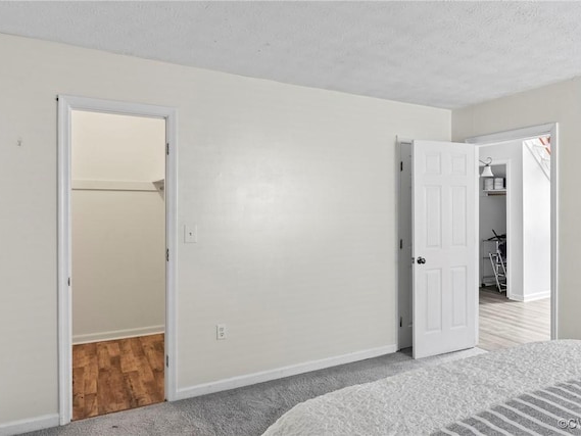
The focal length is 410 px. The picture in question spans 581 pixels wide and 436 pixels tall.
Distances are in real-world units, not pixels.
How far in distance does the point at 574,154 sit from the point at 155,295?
163 inches

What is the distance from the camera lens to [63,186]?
259cm

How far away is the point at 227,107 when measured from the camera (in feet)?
10.1

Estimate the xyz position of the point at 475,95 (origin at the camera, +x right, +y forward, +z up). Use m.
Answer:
(1.64, 3.62, 1.09)

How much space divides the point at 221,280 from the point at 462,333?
2446 millimetres

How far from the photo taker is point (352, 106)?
3627mm

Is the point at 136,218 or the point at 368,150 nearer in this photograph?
the point at 368,150

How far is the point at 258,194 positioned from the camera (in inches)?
127

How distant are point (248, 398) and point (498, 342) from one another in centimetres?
273

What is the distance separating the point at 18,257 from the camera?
2483 millimetres

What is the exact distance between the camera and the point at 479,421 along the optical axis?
4.01ft

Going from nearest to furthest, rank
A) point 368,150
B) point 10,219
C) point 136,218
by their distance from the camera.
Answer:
point 10,219
point 368,150
point 136,218

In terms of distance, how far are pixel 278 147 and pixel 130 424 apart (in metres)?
2.20

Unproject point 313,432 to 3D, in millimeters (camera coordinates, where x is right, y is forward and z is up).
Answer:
(71, 1242, -650)

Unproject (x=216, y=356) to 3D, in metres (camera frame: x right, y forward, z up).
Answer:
(-0.55, 3.08, -1.04)

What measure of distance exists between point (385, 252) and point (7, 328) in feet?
9.63

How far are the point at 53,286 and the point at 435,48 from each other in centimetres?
282

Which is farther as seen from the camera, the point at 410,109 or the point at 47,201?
the point at 410,109

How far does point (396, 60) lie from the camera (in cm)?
279

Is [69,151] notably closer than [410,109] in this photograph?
Yes

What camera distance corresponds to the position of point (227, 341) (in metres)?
3.11

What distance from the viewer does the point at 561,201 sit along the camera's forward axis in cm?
317

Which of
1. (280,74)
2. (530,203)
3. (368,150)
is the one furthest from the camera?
(530,203)
